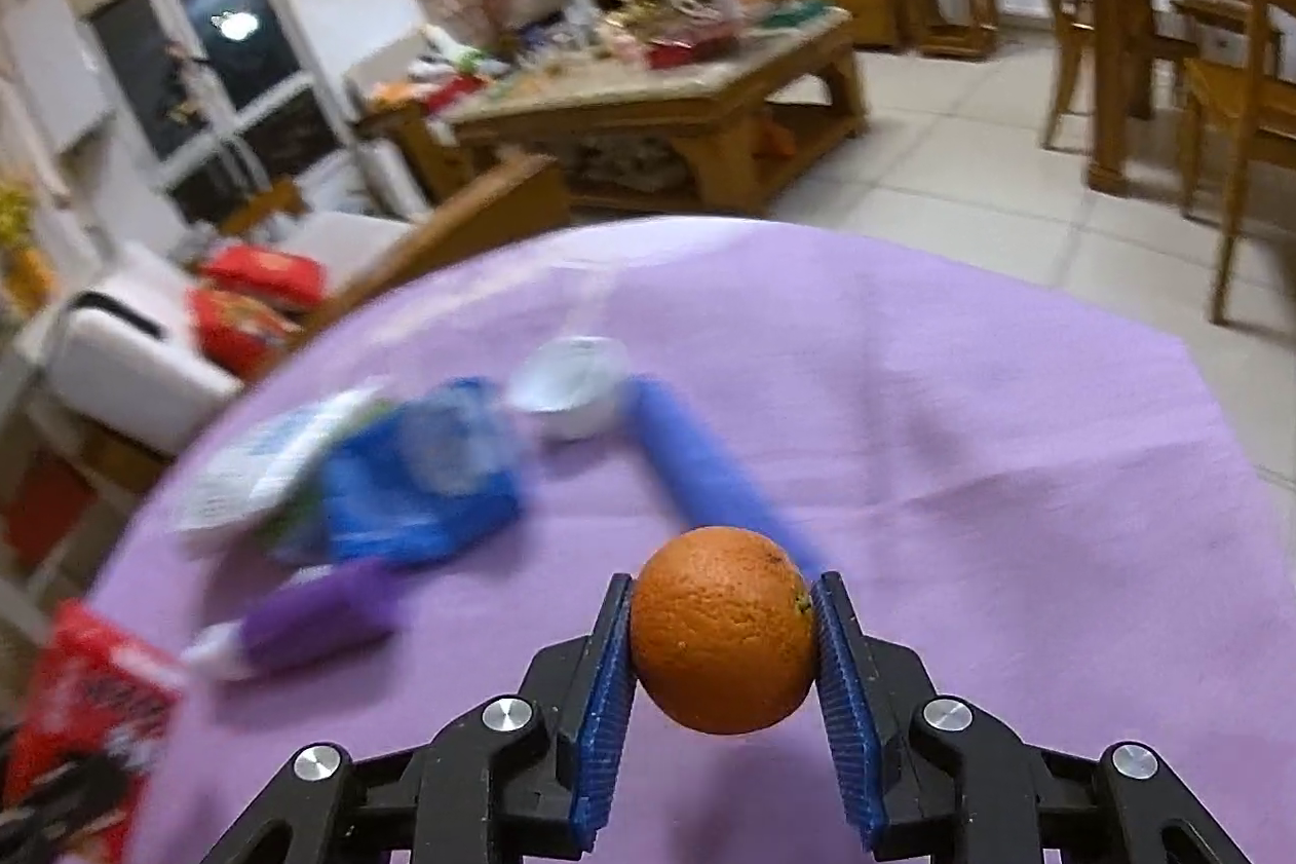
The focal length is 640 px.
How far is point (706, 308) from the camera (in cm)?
24.6
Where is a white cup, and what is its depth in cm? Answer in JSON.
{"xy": [575, 386], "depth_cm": 22.2}
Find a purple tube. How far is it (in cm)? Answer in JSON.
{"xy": [313, 633], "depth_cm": 16.7}
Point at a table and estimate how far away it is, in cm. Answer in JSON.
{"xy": [1022, 499], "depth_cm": 15.4}
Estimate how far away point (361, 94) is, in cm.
266.2
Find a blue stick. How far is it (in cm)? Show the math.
Pixel: (703, 468)
Opposite edges: (680, 518), (740, 463)
Size in pixels = √((740 - 680)² + (518 - 463)²) = 81 px
Physical size ≈ 2.4 cm
Distance = focal length × physical size / size in pixels = 640 × 2.4 / 81 = 19.0 cm
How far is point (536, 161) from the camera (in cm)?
98.5
